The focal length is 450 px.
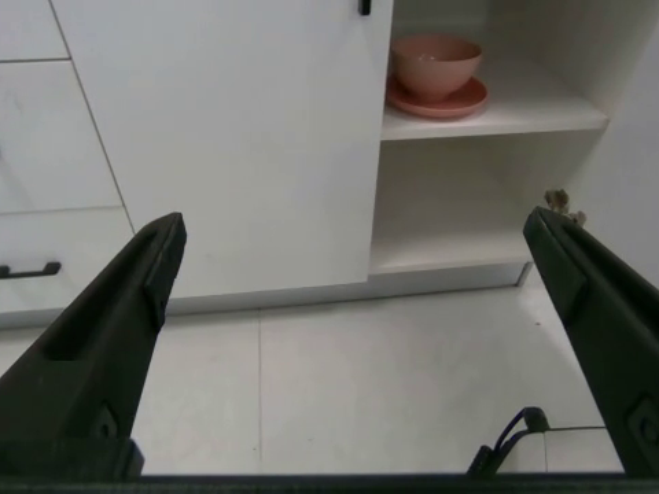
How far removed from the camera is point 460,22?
1.081m

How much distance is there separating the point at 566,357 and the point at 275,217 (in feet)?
2.032

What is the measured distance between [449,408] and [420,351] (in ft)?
0.389

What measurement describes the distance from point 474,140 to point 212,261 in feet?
2.423

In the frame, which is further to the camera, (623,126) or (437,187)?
(437,187)

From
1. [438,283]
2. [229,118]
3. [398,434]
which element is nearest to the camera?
[229,118]

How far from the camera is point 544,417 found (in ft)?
2.542

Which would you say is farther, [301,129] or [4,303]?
[4,303]

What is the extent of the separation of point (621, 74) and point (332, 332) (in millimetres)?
651

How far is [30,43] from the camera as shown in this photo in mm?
530

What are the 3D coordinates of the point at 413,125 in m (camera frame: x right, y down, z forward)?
(0.131, -0.187, 0.701)

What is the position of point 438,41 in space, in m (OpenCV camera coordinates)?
(0.189, -0.354, 0.782)

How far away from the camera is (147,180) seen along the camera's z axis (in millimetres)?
659

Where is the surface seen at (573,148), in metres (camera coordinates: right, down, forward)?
(0.437, -0.176, 0.809)

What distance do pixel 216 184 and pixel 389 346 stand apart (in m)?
0.451

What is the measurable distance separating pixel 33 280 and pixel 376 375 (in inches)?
24.43

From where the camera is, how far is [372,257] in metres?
0.889

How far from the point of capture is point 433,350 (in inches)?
34.34

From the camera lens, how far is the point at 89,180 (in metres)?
0.650

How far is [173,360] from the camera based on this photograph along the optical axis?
844mm

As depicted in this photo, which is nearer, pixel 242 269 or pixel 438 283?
pixel 242 269

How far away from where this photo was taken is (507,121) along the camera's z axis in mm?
716

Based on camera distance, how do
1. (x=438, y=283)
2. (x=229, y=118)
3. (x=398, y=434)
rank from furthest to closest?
(x=438, y=283), (x=398, y=434), (x=229, y=118)
